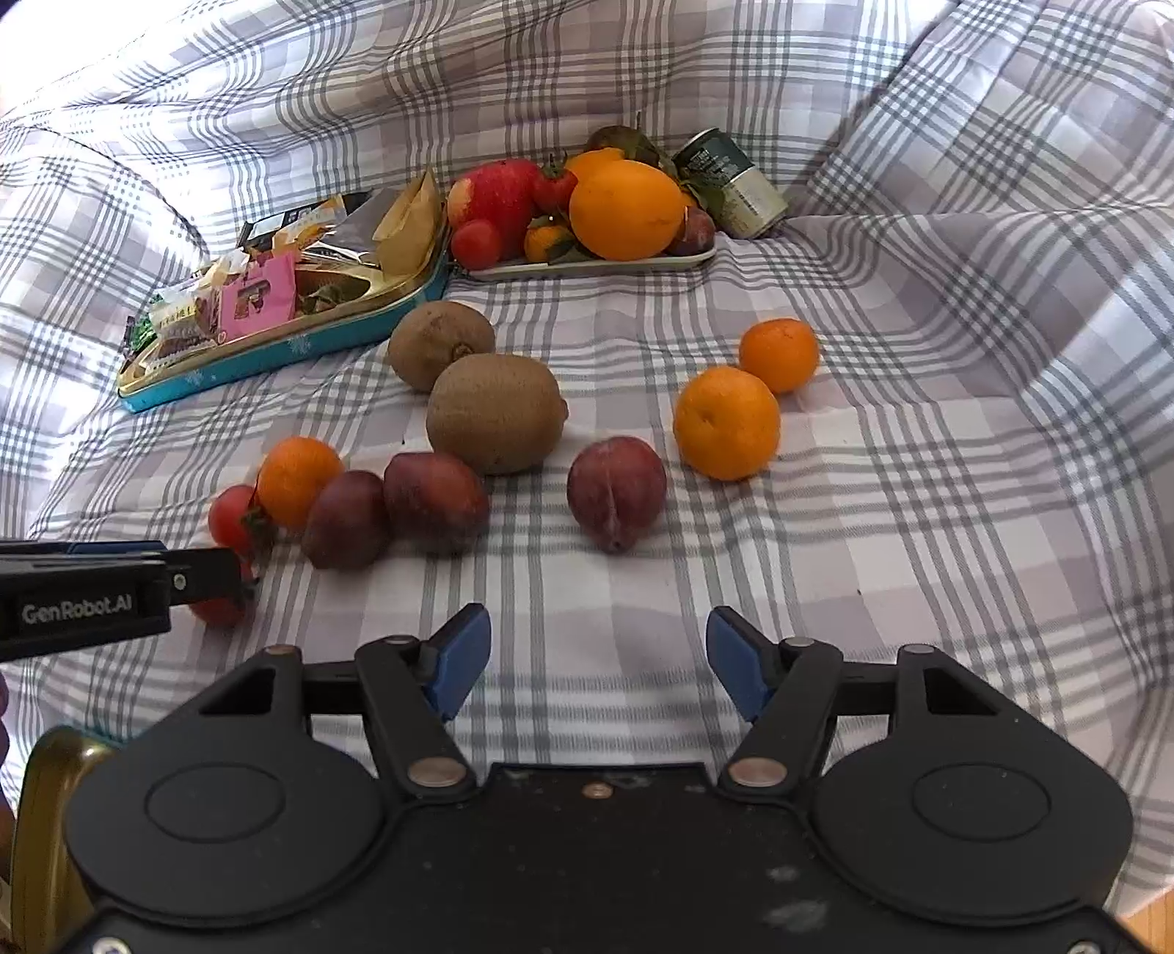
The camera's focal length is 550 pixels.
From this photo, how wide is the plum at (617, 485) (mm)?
38 mm
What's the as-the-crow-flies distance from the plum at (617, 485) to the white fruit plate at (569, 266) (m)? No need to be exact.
0.21 m
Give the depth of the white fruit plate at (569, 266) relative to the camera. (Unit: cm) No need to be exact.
34 cm
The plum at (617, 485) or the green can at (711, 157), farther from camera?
the green can
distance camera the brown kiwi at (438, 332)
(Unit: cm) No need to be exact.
26 cm
